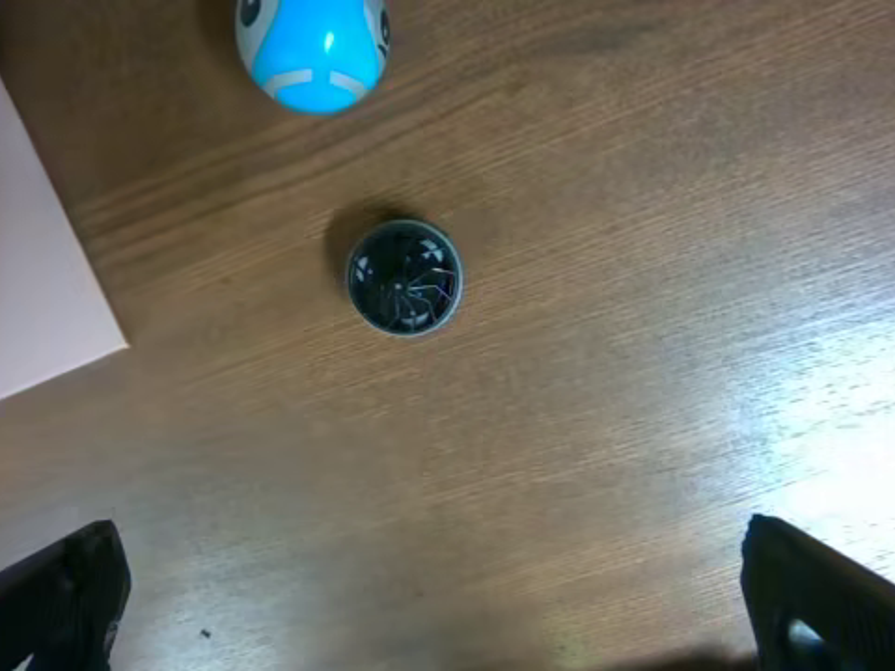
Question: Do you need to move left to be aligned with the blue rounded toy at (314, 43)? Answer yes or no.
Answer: yes

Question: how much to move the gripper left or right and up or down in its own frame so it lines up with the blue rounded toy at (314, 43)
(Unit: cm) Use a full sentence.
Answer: The sideways and vertical offset from the gripper's axis to the blue rounded toy at (314, 43) is 3.9 cm to the left and 7.6 cm up.

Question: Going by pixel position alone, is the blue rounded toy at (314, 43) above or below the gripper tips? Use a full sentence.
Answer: The blue rounded toy at (314, 43) appears above the gripper tips in the image.

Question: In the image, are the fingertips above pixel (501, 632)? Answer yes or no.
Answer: Yes.

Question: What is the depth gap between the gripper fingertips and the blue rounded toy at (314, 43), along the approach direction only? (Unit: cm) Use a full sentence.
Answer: Counting only the direction the gripper points, the blue rounded toy at (314, 43) is ahead of the jaw tips by 17.1 cm.

